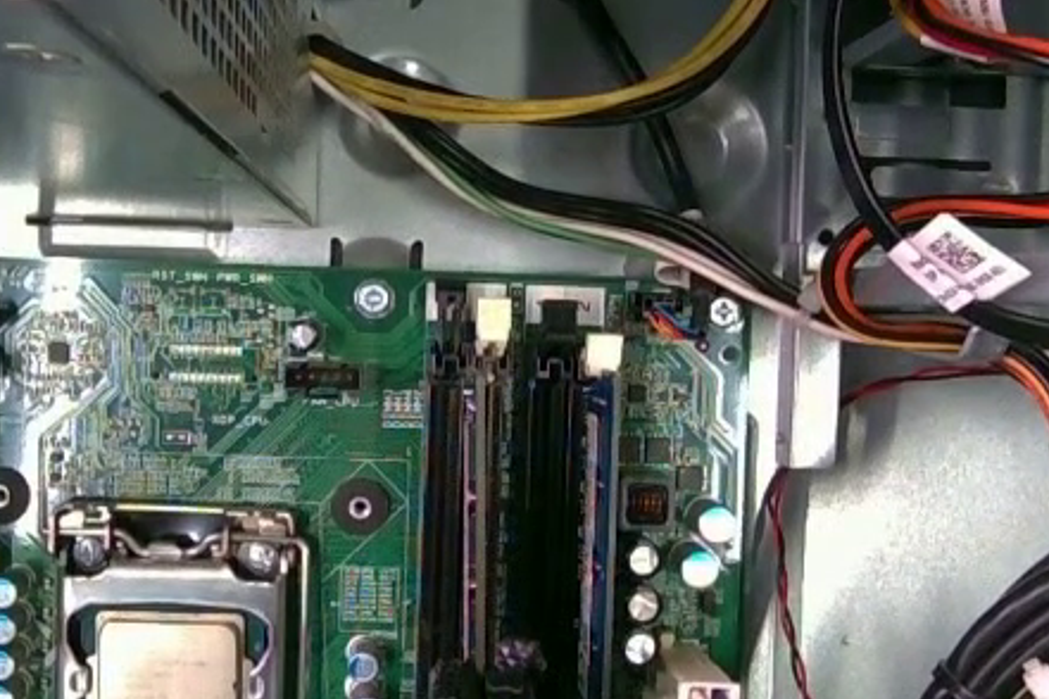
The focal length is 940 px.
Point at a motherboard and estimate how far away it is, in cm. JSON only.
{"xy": [48, 548], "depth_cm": 19.3}
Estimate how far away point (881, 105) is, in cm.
20.1
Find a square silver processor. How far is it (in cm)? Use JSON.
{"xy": [170, 669], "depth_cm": 19.1}
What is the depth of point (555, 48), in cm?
20.6
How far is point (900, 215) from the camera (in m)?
0.159
